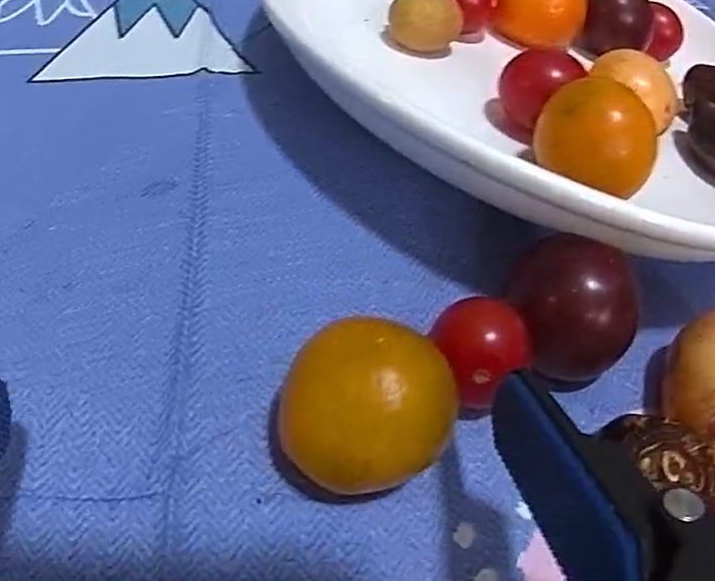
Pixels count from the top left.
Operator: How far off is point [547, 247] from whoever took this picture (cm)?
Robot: 15.6 cm
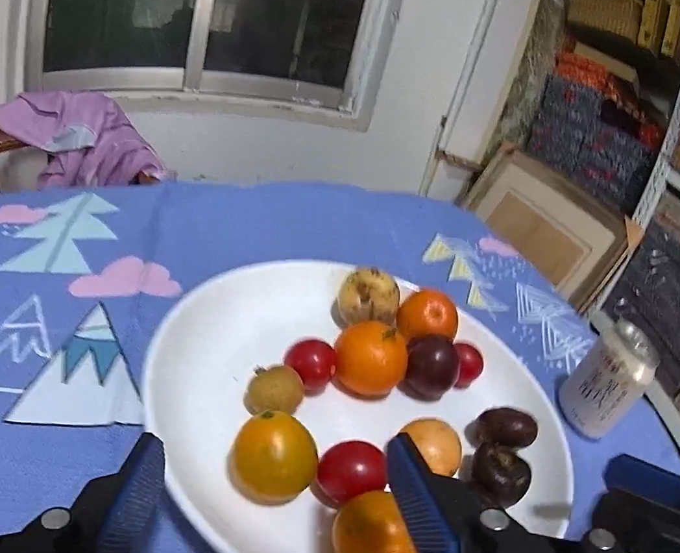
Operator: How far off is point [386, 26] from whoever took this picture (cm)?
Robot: 116.9 cm
